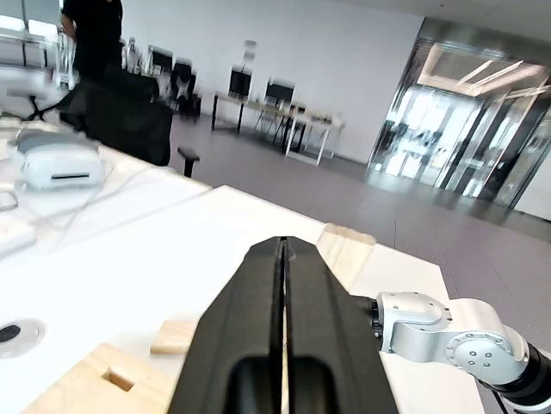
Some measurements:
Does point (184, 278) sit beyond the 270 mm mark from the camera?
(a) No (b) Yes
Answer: b
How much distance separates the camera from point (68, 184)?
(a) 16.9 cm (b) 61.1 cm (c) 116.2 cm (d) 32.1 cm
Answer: b
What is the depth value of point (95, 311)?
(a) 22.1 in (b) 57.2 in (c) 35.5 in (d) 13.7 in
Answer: d
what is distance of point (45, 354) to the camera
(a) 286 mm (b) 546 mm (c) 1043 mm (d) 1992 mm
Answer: a
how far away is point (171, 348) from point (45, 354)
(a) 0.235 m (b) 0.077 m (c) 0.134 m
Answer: c
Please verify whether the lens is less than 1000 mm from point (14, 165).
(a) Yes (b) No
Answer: a
